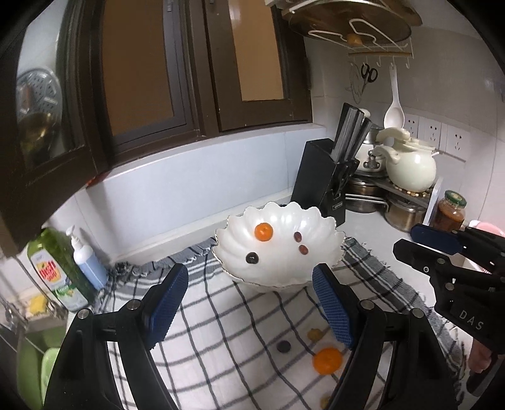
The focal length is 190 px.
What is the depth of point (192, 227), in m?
0.504
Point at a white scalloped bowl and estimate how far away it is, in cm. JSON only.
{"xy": [283, 269], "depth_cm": 40.2}
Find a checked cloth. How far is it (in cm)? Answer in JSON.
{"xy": [218, 358], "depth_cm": 25.0}
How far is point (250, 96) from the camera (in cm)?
50.5
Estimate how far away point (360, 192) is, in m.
0.516
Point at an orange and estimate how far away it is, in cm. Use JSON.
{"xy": [327, 362], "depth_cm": 19.7}
